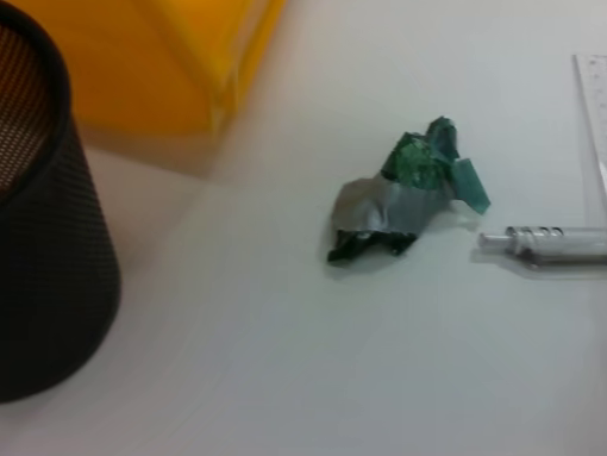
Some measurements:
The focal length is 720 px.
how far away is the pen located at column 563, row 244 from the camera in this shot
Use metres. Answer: 0.280 m
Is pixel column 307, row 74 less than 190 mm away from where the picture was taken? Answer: no
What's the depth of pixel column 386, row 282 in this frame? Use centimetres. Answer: 27.4 cm
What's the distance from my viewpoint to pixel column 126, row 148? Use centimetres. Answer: 29.9 cm
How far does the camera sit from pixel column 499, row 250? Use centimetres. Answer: 28.5 cm
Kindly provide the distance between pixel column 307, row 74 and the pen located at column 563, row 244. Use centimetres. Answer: 13.3 cm
